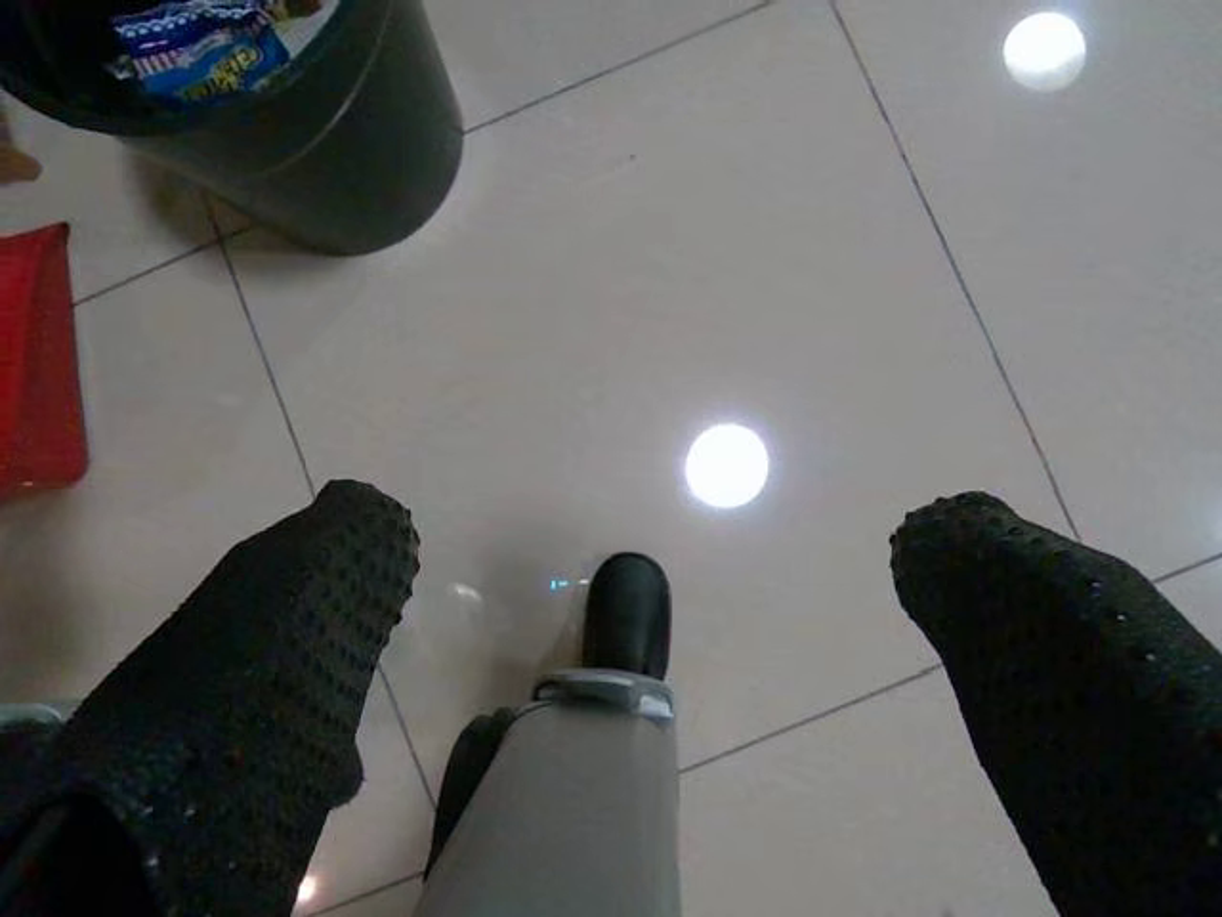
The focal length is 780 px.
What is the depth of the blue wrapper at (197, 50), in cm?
48.5
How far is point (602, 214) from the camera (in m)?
0.649
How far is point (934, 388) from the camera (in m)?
0.622
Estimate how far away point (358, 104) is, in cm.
47.2
